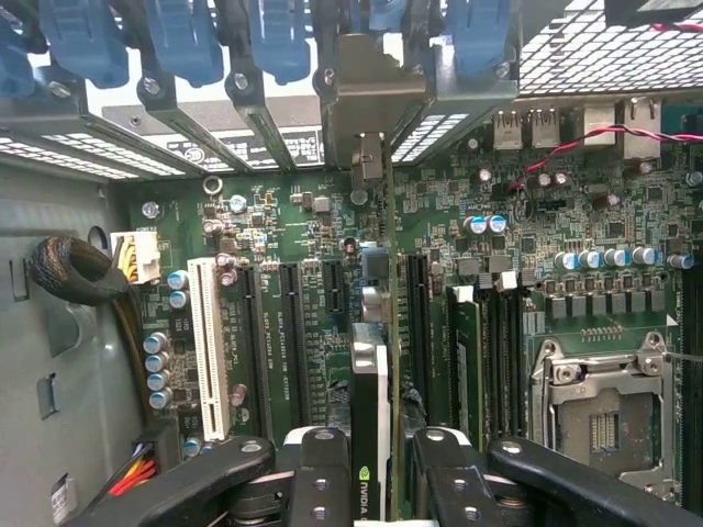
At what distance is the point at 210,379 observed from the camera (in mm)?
204

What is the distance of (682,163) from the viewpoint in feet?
0.707

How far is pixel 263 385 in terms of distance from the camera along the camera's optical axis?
21.3 cm

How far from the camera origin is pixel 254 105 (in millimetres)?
103

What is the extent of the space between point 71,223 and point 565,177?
0.709 feet

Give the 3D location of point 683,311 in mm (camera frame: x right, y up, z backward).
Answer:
(173, -22, -221)

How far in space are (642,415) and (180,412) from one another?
23.6 centimetres

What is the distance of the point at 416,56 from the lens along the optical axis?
0.100m

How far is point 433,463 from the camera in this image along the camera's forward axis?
3.72 inches

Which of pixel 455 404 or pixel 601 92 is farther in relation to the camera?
pixel 455 404

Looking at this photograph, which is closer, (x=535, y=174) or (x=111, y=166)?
(x=111, y=166)

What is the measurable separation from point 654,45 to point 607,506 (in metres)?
0.130

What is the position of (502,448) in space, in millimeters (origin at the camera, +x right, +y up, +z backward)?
(35, -42, -99)

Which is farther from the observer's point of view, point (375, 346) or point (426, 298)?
point (426, 298)

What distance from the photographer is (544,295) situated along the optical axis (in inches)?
8.55

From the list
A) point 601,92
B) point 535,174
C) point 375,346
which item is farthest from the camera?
point 535,174

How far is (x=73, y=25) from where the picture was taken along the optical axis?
0.083m

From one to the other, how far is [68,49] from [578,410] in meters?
0.249

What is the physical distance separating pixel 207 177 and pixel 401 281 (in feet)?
0.348

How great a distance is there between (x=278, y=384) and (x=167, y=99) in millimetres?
151

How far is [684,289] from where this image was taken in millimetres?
220

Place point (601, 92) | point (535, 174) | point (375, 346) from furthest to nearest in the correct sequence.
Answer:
point (535, 174), point (601, 92), point (375, 346)

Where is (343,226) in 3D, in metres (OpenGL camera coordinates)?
(-0.004, 0.020, -0.211)
